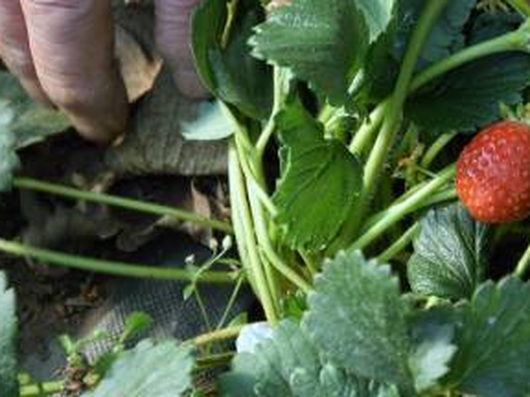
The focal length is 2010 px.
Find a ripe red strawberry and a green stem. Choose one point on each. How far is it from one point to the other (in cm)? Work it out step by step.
Ripe red strawberry: pixel (501, 173), depth ≈ 55.5 cm
Green stem: pixel (396, 107), depth ≈ 57.9 cm
Offset in the image plane ≈ 3.4 cm
Depth offset = 57.9 − 55.5 = 2.4 cm
Straight-line distance = √(offset in the image plane² + depth offset²) = √(3.4² + 2.4²) = 4.2 cm
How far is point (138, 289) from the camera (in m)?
0.660
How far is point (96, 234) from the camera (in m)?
0.660
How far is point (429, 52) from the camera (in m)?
0.586
